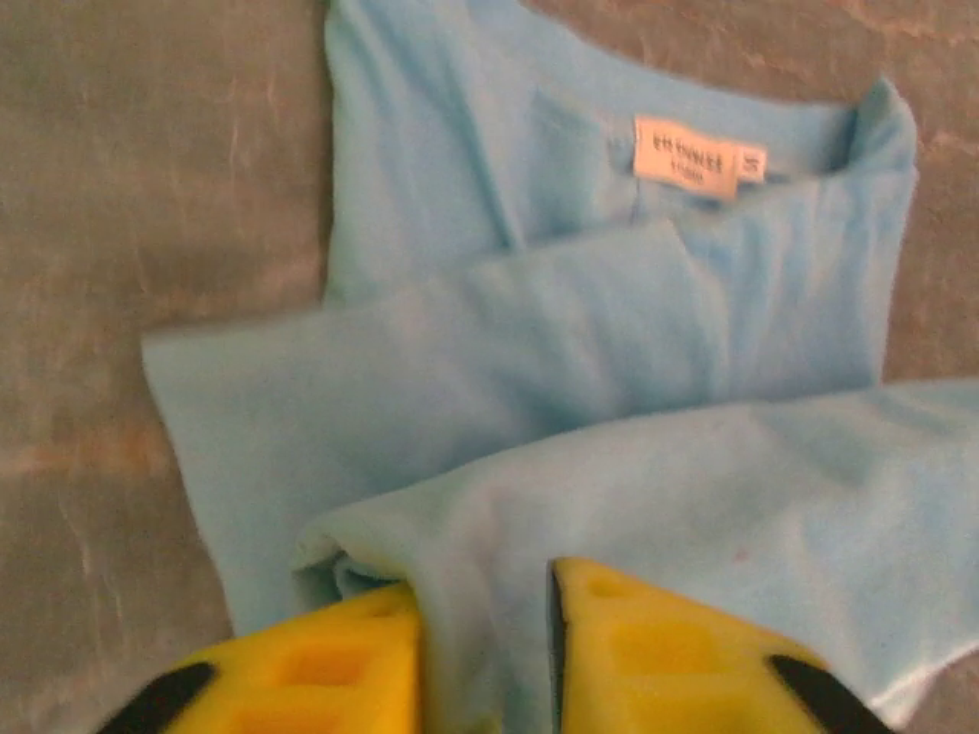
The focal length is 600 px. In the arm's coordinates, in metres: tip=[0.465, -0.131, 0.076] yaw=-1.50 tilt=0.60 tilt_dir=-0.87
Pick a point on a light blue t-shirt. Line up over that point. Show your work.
Light blue t-shirt: pixel (528, 291)
Spot straight below the gripper: (385, 501)
Offset right in the picture ≈ 0.037 m
Offset up in the picture ≈ 0.047 m
Picture right, in the arm's axes = (cos(yaw), sin(yaw)) = (cos(-1.50), sin(-1.50)) = (0.071, -0.997)
Picture up, in the arm's axes = (-sin(yaw), cos(yaw)) = (0.997, 0.071)
Move = offset right · picture right + offset up · picture up = 0.037 · (0.071, -0.997) + 0.047 · (0.997, 0.071) = (0.049, -0.034) m
New position = tip + move = (0.465, -0.131) + (0.049, -0.034) = (0.514, -0.165) m
Distance to move = √(0.049² + (-0.034)²) = 0.060 m
Lined up to begin with (within 0.02 m)? 0.060 ≥ 0.02, so no
